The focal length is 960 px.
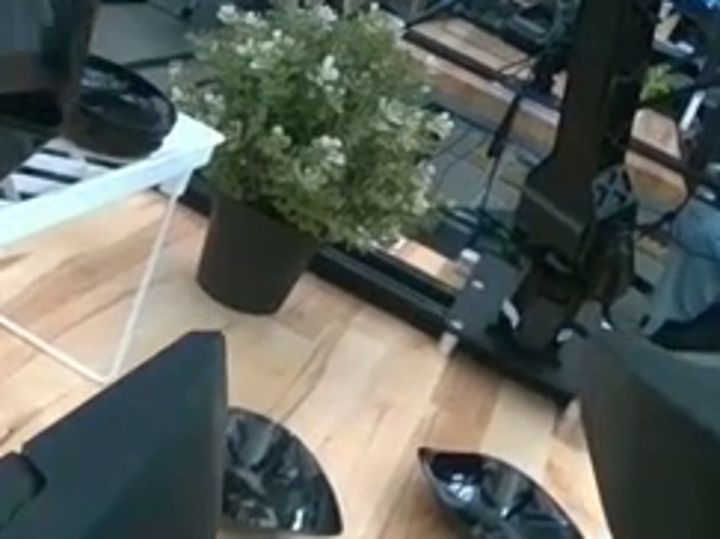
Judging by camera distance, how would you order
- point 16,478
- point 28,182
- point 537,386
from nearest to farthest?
point 16,478, point 28,182, point 537,386

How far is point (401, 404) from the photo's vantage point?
25.89 inches

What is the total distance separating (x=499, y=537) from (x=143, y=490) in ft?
1.584

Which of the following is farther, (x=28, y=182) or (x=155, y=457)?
(x=28, y=182)

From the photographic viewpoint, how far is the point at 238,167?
60.5 cm

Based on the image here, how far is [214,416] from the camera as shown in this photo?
0.096 meters

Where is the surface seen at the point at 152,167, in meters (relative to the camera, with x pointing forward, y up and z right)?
(0.416, 0.045, -0.091)

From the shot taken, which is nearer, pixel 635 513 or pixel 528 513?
pixel 635 513

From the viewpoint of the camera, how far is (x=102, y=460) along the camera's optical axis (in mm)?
73

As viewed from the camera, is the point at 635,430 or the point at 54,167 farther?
the point at 54,167

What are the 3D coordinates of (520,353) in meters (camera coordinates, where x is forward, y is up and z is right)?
(0.760, -0.065, 0.124)

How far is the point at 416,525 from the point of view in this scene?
1.770 feet

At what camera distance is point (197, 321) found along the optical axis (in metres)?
0.640

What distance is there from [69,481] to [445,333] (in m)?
0.706

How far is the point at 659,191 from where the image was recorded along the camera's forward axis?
2.085 metres

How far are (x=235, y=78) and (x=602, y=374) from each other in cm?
51.5

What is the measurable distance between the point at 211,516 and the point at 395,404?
0.561 m

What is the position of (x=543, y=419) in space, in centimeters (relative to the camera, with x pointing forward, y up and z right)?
(72.5, -11.0, 13.5)

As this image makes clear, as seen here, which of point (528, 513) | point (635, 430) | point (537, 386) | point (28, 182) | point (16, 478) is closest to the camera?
point (16, 478)

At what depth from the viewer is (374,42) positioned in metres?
0.602

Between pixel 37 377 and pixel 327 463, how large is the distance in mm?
169

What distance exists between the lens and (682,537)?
8.6 centimetres

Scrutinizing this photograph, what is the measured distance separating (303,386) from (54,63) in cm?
34.8
